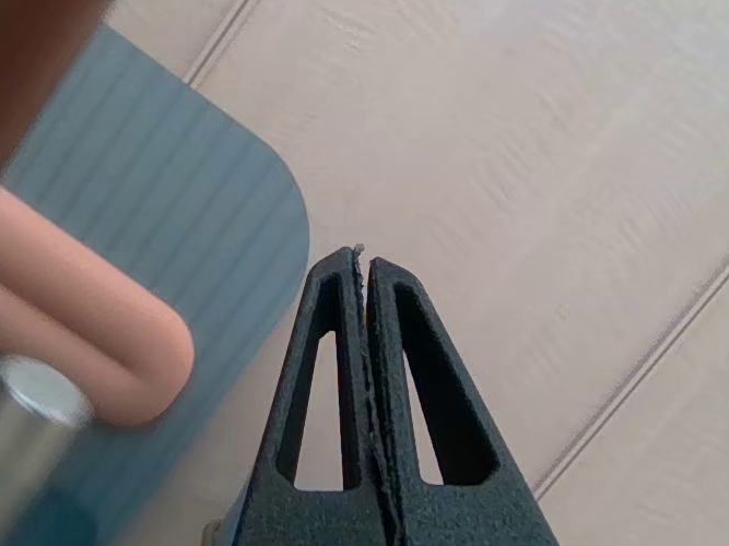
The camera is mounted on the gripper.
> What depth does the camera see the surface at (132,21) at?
Approximately 35.4 inches
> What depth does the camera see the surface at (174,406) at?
Approximately 38.4 inches
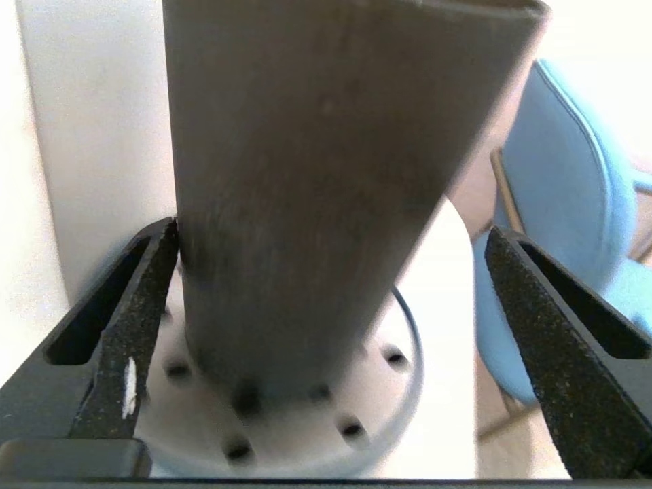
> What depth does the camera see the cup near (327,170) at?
Approximately 3.2 inches
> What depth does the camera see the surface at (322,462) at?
Approximately 4.8 inches
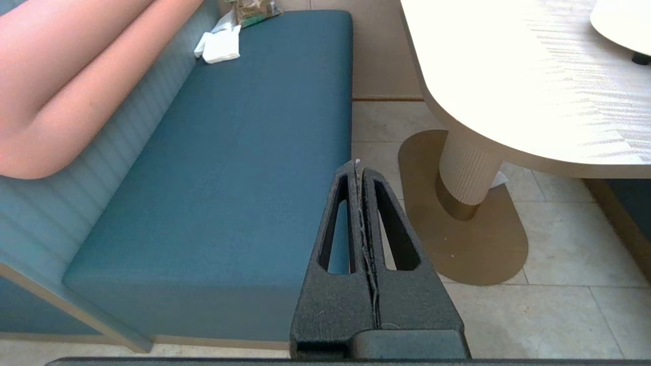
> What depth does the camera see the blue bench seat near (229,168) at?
Approximately 27.5 inches
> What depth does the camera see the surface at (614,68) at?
Approximately 17.2 inches
